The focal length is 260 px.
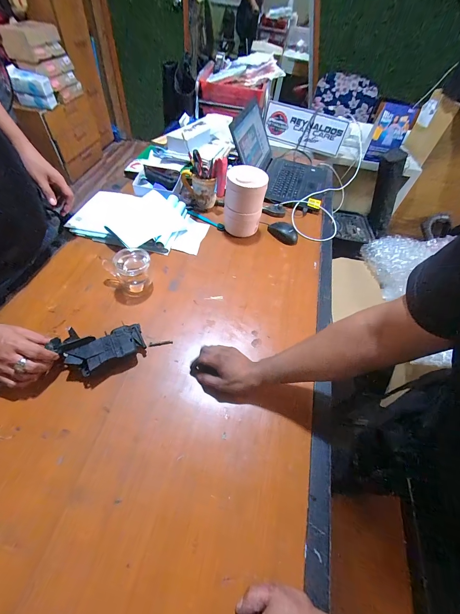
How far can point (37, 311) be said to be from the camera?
60.1cm

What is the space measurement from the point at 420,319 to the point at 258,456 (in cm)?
34.9

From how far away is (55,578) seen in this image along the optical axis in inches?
13.86

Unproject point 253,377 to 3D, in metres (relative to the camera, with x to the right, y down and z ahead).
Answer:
(0.043, 0.131, 0.474)

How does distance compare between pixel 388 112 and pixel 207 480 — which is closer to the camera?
pixel 207 480

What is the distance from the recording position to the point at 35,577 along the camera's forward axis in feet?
1.160

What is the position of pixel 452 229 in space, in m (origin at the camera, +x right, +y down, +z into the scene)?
(1.404, -0.487, 1.611)

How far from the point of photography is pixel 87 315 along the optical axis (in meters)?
0.613

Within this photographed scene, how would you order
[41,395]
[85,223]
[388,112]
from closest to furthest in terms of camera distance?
[41,395]
[85,223]
[388,112]

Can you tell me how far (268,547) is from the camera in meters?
0.385

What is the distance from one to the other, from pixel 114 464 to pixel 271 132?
1.524 m

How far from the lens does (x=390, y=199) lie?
1483mm

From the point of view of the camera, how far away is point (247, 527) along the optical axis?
40.0 centimetres

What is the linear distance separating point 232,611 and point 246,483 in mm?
146

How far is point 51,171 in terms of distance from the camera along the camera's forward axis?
660mm

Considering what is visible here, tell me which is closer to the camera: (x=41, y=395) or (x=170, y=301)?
(x=41, y=395)

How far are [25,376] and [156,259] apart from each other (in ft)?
1.329

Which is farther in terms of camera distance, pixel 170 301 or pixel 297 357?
pixel 170 301

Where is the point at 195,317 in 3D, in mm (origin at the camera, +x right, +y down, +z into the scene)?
(-84, 25, 624)

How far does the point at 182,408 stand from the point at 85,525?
21.3 cm

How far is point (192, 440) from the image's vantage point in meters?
0.469

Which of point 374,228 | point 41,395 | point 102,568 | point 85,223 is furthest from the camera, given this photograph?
point 374,228

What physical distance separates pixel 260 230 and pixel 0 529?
0.860 metres
